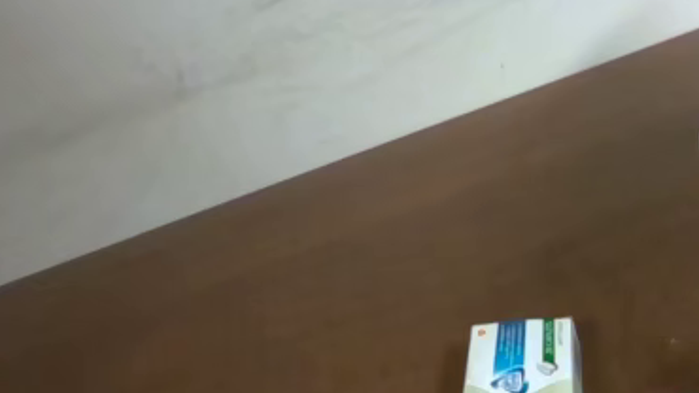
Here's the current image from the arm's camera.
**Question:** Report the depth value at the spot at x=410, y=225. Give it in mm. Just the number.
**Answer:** 475

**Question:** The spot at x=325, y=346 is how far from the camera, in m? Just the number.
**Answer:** 0.389

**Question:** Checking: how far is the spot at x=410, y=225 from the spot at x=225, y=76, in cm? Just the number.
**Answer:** 24.6

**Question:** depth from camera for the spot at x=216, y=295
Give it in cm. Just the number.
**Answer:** 49.2

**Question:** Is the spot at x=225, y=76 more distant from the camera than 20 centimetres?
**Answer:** yep

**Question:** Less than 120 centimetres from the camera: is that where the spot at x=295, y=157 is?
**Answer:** yep

